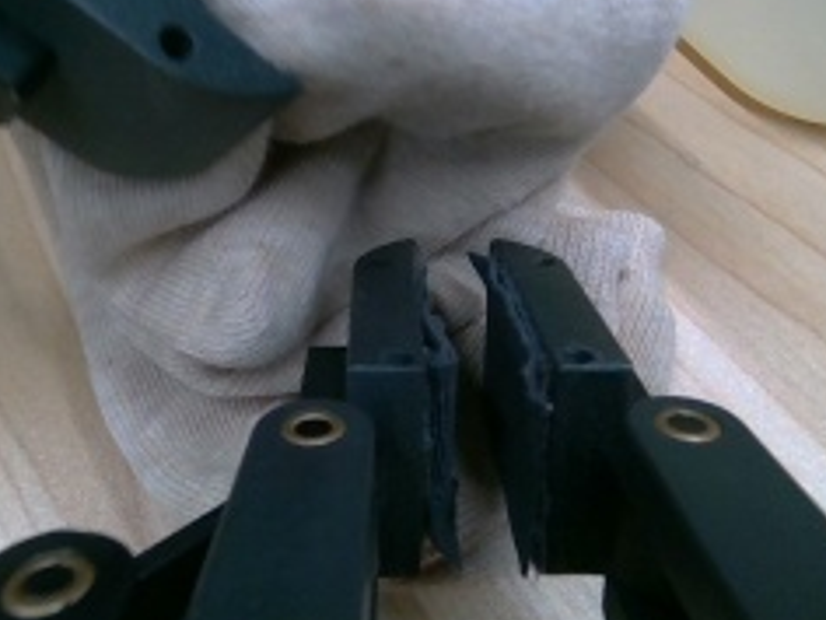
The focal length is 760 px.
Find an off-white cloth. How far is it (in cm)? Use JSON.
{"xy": [474, 47], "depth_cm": 7.6}
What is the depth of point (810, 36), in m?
0.13
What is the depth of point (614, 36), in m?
0.08
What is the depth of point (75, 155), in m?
0.07
